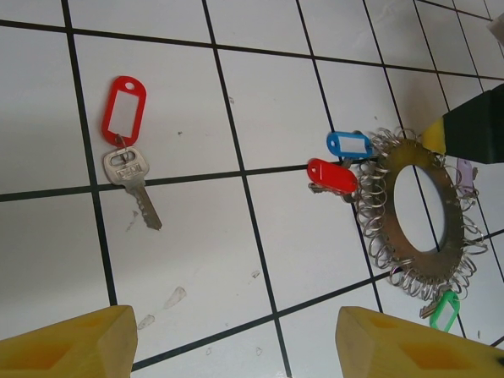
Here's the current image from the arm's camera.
**If a laser dot intended for the green tag at (444, 310) fell on the loose red-tagged key at (124, 113), would the dot be off to the right or left of where it should be?**
left

**Which direction, right or left, in the image should the green tag at (444, 310) be carried to place it onto the blue-tagged key at (349, 145)?**
left

**Panning a tight window horizontally from the purple tag at (466, 174) toward the blue-tagged key at (349, 145): is that a pan to the right or left?**
left

**After an up-down flip of the picture, where would the purple tag at (466, 174) sit relative to the loose red-tagged key at (124, 113): right or left?**
right

**A rangefinder aimed at the loose red-tagged key at (124, 113) accidentally measured the green tag at (444, 310) instead. Is the resulting reading for the loose red-tagged key at (124, 113) too high or too low?**
too high

**After applying np.flipud to the image, which would appear lower, the loose red-tagged key at (124, 113) or the purple tag at (466, 174)?**
the loose red-tagged key

